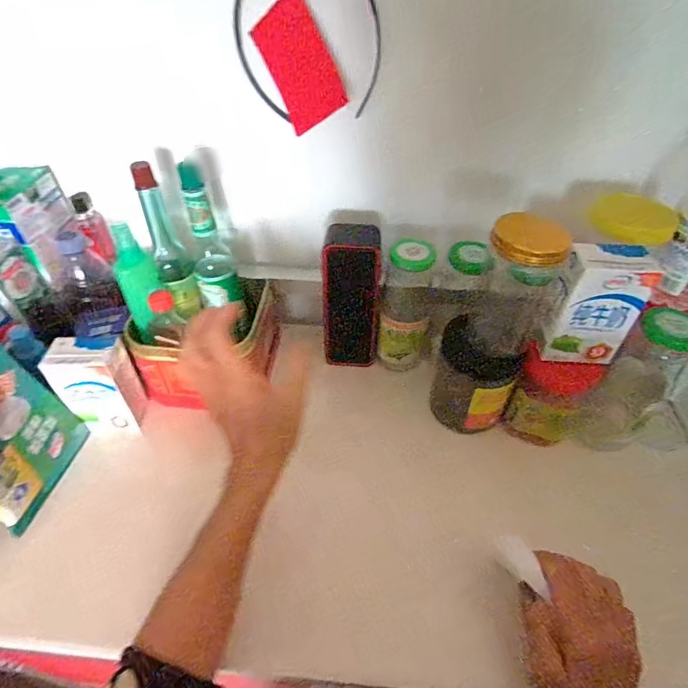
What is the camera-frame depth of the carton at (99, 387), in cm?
47.1
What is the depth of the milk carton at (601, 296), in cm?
39.7
